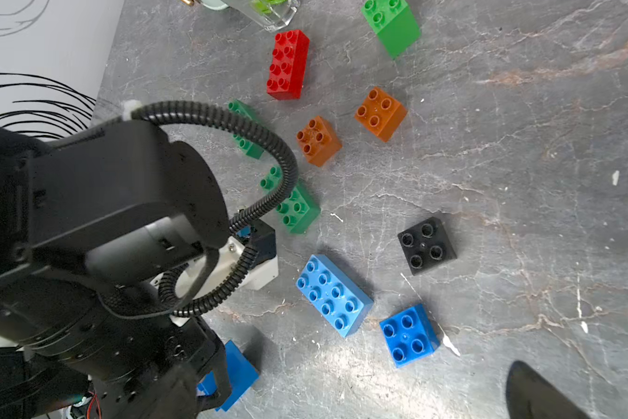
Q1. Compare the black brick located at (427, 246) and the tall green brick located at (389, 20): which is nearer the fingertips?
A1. black brick

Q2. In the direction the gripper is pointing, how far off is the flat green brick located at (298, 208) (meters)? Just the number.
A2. 0.199

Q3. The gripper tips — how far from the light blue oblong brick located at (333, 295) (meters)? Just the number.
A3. 0.168

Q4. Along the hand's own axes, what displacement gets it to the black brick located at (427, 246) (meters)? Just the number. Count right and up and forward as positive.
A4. [0.054, -0.046, 0.131]

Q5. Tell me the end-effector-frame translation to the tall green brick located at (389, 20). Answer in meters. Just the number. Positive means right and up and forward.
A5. [0.029, 0.093, 0.226]

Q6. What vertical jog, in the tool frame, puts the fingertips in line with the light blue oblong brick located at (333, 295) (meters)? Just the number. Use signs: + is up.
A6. -0.096

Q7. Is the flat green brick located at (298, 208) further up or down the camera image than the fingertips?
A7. up

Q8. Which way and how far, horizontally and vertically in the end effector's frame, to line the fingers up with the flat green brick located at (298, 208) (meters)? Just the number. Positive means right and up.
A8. [-0.052, -0.054]

